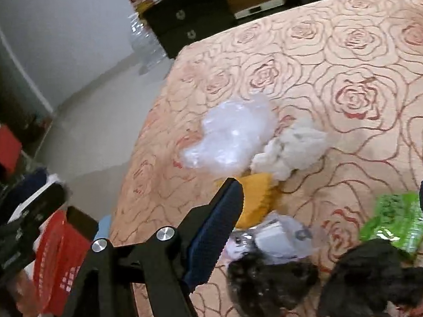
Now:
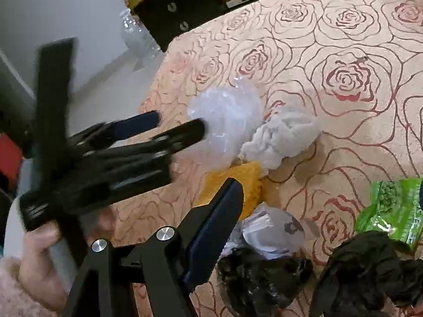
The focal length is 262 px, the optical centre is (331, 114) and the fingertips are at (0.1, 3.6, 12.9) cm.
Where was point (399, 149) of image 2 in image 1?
[402, 166]
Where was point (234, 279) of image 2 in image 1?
[245, 281]
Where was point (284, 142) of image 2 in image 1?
[294, 155]
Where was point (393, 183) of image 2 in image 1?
[397, 196]
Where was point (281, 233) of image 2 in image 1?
[291, 239]
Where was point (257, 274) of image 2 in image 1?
[267, 277]
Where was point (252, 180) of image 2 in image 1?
[263, 190]
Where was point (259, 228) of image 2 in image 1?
[270, 234]
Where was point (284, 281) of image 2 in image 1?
[291, 284]
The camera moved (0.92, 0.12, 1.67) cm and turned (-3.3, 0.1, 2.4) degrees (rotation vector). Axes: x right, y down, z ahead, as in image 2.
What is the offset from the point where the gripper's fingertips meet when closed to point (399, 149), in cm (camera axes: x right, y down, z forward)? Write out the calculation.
In image 1: (402, 166)
Lens distortion: small
Corrected for the turn = (402, 166) rotated by (3.3, -0.1, -2.4) degrees = (403, 147)
Parallax in x = 403 − 399 = 4 px, too small to triangulate
Estimated depth ≈ 23.9 cm
Right of the camera ≈ 6.4 cm
Down from the camera ≈ 3.4 cm
Offset = (right, down, depth) − fingertips = (6.4, 3.4, 23.9) − (0.1, 3.6, 12.9) = (6.3, -0.2, 11.0) cm
Between the fingers? no
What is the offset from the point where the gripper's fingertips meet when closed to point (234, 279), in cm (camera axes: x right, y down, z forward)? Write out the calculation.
In image 1: (245, 281)
Lens distortion: too large to triangulate
Estimated depth ≈ 14.8 cm
Right of the camera ≈ -6.8 cm
Down from the camera ≈ 11.6 cm
Offset = (right, down, depth) − fingertips = (-6.8, 11.6, 14.8) − (0.1, 3.6, 12.9) = (-6.9, 8.0, 1.9) cm
Between the fingers? no
